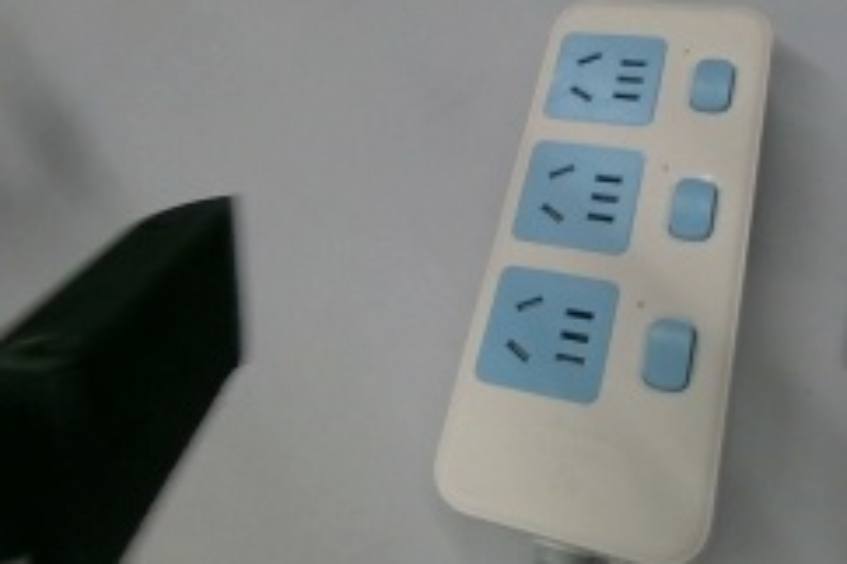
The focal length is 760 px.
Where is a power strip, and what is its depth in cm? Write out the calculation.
Position in the image: (579, 457)
Opposite edges: (488, 276), (737, 311)
Size in pixels = √((737 - 488)² + (311 - 276)²) = 251 px
Physical size ≈ 6.8 cm
Depth = focal length × physical size / size in pixels = 760 × 6.8 / 251 = 20.6 cm
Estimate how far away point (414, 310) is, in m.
0.254
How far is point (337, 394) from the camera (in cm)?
24.7
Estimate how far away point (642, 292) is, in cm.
20.7
